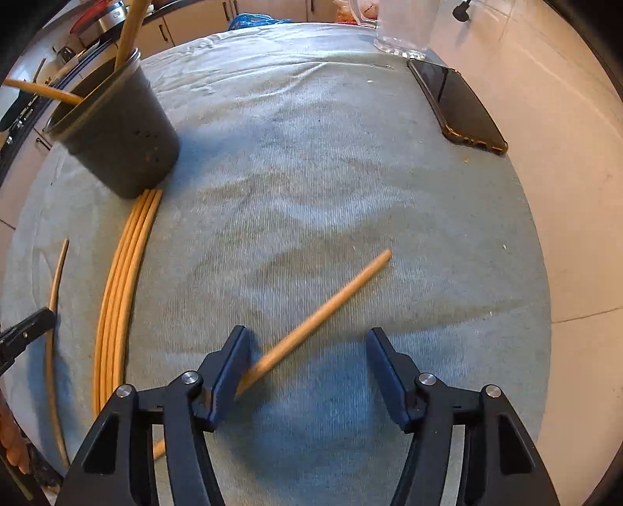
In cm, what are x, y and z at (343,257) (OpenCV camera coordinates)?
(2.1, -0.7, 13.5)

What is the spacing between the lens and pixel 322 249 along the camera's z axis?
0.136 meters

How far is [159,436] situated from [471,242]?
0.247 meters

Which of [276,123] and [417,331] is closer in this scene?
[417,331]

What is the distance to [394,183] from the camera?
0.148 metres

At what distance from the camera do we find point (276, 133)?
0.162 m

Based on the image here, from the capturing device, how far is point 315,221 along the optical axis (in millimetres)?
141

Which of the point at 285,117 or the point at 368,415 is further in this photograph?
the point at 285,117

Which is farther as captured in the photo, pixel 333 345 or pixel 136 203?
pixel 136 203

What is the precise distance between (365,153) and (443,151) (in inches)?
2.84

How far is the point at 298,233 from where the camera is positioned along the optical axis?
0.139 meters

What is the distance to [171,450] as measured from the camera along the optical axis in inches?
1.62

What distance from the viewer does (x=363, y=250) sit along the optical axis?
136 millimetres

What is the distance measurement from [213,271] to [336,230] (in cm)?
7.7

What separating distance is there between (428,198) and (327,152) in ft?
0.255

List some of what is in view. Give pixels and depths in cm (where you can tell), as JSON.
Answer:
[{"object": "holder", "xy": [116, 132]}, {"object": "thin stick", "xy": [50, 332]}, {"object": "loose chopstick", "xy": [322, 311], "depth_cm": 12.6}, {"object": "clear glass jug", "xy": [405, 30]}, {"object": "black phone", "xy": [455, 104], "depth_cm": 16.8}]

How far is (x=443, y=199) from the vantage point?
14.5cm

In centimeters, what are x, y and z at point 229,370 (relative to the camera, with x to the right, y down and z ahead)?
(-2.9, 3.9, 8.2)
